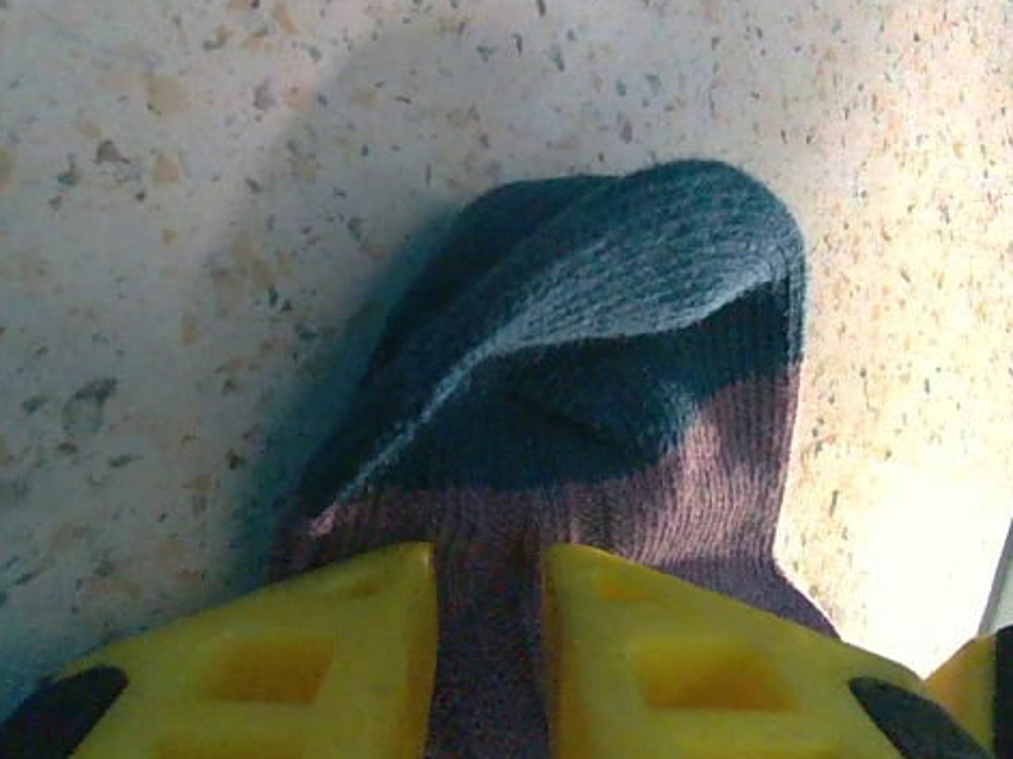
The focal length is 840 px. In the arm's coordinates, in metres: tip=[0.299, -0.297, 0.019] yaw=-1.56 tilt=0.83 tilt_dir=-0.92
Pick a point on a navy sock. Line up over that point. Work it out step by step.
Navy sock: at (611, 325)
Going straight down, the gripper lands at: (462, 579)
Offset right in the image ~ 0.019 m
Offset up in the image ~ 0.029 m
Image right, in the arm's axes = (cos(yaw), sin(yaw)) = (cos(-1.56), sin(-1.56)) = (0.011, -1.000)
Image up, in the arm's axes = (-sin(yaw), cos(yaw)) = (1.000, 0.011)
Move = offset right * image right + offset up * image up = 0.019 * (0.011, -1.000) + 0.029 * (1.000, 0.011) = (0.029, -0.019) m
Goal = tip + move = (0.299, -0.297) + (0.029, -0.019) = (0.328, -0.316) m
Length of the move = sqrt(0.029**2 + (-0.019)**2) = 0.035 m
Lined up before moving (within 0.02 m)? 0.035 >= 0.02, so no
